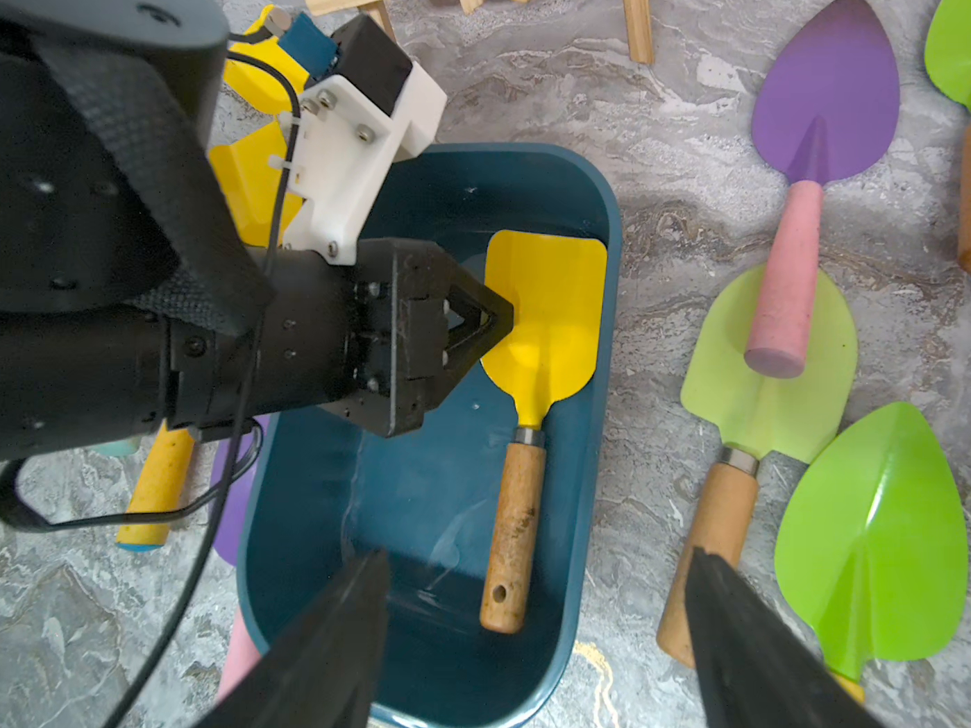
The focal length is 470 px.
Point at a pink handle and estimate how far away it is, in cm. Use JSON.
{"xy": [782, 323], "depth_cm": 21.4}
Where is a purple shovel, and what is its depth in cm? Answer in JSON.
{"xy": [828, 103], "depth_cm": 26.8}
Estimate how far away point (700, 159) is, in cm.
28.5
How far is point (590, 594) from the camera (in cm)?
23.9
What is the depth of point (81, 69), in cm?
7.5
